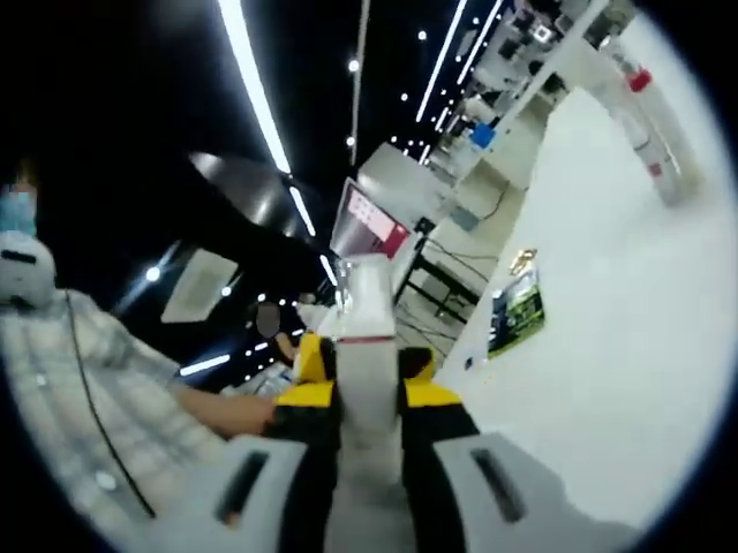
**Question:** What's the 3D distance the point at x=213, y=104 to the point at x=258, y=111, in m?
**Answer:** 0.44m

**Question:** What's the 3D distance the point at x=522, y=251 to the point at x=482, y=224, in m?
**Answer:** 3.47m

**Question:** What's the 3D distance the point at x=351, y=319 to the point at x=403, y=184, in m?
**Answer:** 4.60m

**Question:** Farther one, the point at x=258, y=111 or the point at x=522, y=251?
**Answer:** the point at x=258, y=111

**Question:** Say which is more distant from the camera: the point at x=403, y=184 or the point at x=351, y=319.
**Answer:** the point at x=403, y=184

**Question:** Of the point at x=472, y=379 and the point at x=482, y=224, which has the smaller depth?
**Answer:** the point at x=472, y=379

